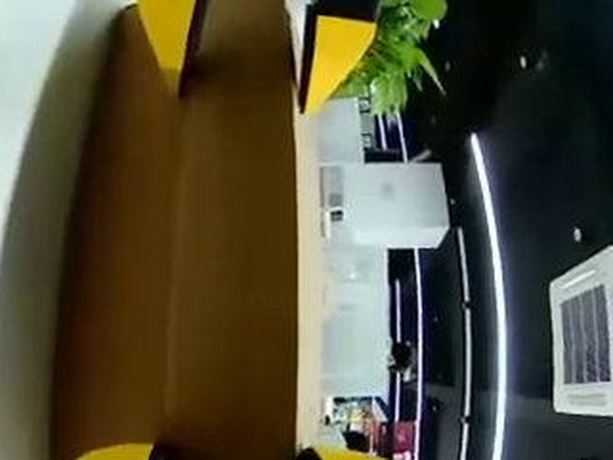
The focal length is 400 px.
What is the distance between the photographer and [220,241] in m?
0.121

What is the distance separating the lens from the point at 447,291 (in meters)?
5.186

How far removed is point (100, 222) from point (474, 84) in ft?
15.226

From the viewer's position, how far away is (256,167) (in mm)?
129

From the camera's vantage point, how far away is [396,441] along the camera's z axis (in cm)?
329.1

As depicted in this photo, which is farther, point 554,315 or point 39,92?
point 554,315

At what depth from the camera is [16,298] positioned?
114 millimetres

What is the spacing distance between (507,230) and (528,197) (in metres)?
0.488

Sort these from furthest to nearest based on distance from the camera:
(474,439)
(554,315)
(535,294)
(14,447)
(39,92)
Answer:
(474,439), (535,294), (554,315), (39,92), (14,447)

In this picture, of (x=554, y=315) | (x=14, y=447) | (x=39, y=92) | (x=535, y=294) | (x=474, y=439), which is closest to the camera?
(x=14, y=447)

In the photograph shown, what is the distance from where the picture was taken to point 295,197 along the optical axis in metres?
0.124

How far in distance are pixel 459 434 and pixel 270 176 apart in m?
5.388

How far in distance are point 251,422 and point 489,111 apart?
442.4 cm

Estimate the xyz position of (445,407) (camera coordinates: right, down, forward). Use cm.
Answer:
(195.9, 225.0, 477.6)

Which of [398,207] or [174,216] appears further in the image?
[398,207]

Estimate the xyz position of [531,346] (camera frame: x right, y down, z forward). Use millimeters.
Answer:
(2168, 988, 3243)

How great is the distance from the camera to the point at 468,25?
3863 millimetres

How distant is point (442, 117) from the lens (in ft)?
15.707

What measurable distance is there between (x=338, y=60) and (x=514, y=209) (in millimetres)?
4011

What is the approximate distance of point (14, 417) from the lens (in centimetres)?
10.3

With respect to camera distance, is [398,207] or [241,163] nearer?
[241,163]

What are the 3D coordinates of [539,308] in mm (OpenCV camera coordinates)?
(2161, 626, 3183)

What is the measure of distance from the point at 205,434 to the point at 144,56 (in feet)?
0.553
